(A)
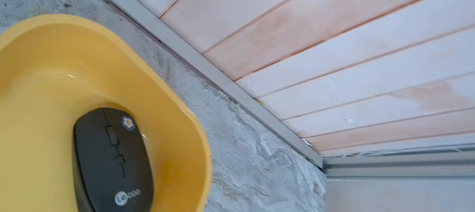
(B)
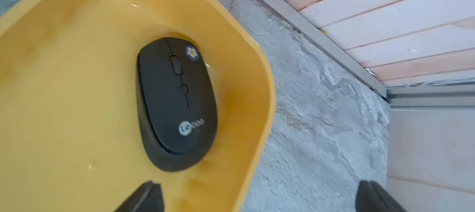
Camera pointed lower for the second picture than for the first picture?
Yes
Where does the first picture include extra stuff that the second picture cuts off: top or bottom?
Top
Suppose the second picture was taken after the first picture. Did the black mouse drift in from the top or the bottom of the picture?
The bottom
